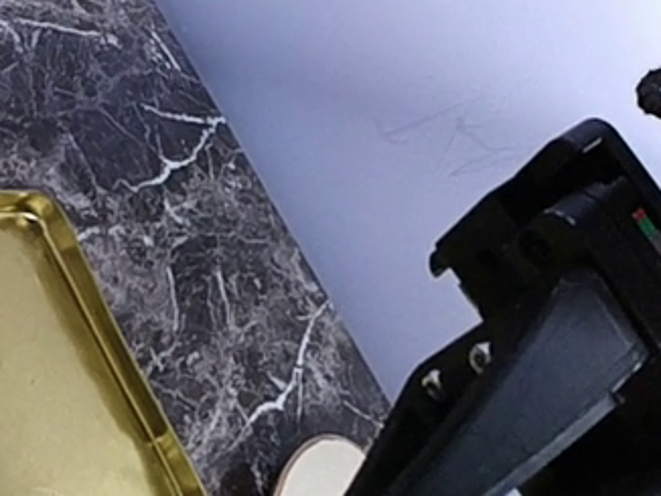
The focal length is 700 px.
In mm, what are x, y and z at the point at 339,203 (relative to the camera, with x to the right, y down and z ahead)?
(8, -41, 641)

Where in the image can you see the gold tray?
(94, 367)

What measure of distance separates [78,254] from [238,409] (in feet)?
0.454

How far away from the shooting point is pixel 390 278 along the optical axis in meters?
0.648

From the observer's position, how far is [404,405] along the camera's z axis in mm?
150

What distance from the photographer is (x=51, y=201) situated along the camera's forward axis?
12.22 inches

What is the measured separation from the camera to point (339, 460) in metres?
0.425

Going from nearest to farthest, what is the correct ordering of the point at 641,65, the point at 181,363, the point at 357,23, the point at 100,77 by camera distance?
1. the point at 181,363
2. the point at 100,77
3. the point at 641,65
4. the point at 357,23

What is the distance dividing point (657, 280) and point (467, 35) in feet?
1.661

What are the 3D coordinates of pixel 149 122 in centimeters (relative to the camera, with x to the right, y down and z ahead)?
(-12.2, -8.6, 45.6)

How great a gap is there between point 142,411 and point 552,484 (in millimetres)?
233

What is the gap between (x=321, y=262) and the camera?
65.9 centimetres

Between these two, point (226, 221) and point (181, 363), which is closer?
point (181, 363)

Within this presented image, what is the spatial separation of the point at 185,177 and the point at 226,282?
79 millimetres

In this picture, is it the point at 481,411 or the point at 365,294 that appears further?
the point at 365,294

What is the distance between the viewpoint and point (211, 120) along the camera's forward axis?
1.791 feet

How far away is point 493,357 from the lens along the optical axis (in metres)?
0.111

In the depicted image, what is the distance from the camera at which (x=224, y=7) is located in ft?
2.042
